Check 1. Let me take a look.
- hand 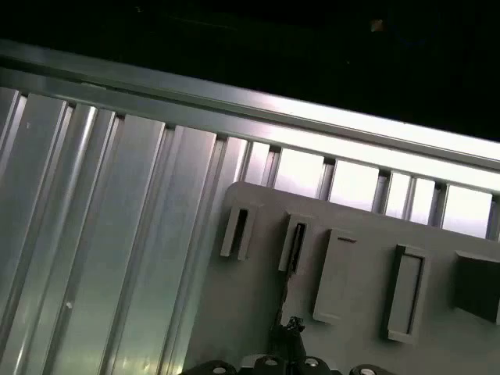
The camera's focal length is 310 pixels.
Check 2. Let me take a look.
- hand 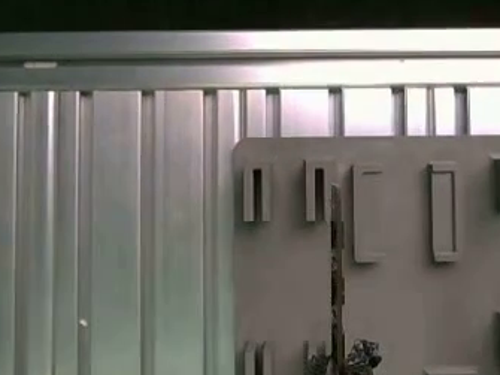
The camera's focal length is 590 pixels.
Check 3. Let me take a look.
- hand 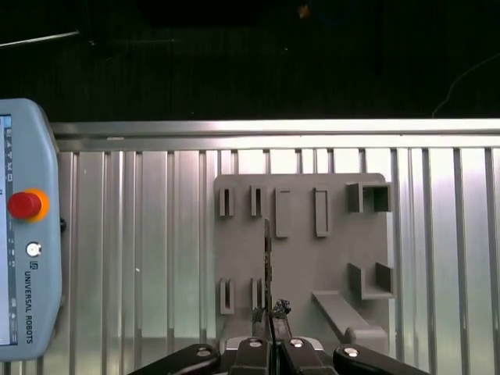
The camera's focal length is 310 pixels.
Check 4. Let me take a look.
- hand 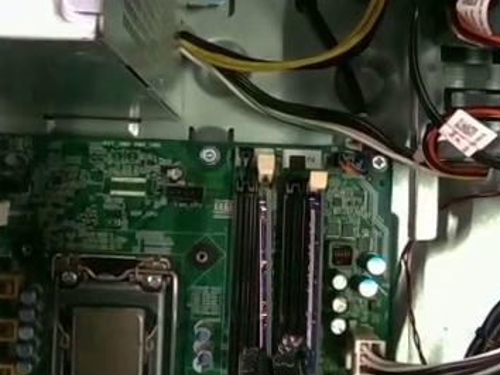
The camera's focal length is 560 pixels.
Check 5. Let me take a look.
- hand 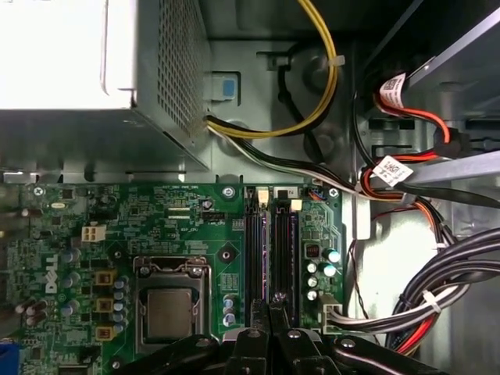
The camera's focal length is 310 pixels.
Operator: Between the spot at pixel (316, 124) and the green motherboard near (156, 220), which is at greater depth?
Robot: The green motherboard near (156, 220)
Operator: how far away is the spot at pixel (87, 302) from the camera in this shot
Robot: 8.4 inches
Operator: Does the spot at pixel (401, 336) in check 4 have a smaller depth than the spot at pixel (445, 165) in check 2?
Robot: Yes
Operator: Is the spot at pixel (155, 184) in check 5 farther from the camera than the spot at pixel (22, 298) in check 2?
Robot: No
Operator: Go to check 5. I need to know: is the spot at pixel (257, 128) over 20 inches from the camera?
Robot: No
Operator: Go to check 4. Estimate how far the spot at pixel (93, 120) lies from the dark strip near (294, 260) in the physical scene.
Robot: 4.2 inches
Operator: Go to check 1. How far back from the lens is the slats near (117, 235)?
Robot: 8.9 inches
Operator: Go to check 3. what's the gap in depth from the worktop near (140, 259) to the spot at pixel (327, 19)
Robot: 31.8 inches
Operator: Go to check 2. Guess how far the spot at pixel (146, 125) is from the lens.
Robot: 14.8 inches
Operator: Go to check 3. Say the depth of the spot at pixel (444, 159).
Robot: 15.0 inches
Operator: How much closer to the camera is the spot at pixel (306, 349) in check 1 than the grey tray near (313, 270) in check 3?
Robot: 6.0 inches
